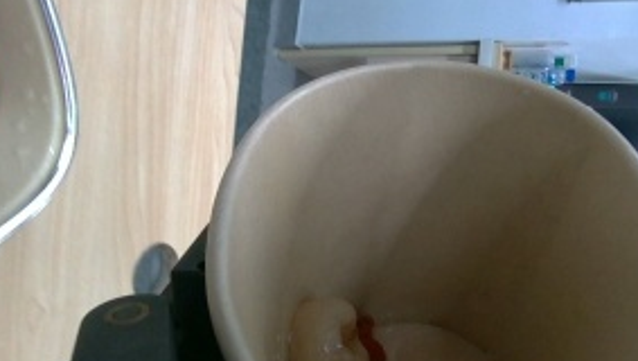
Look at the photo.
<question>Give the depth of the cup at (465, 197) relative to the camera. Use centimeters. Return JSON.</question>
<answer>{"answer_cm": 12.1}</answer>
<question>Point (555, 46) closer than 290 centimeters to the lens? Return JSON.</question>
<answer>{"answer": true}</answer>
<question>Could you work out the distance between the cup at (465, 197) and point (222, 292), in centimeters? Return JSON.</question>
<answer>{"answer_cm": 7.4}</answer>
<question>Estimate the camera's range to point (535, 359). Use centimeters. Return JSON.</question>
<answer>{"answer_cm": 11.0}</answer>
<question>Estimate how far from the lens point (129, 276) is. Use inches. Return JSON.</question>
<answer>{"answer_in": 14.8}</answer>
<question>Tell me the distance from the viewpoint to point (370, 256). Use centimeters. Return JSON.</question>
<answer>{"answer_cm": 13.4}</answer>
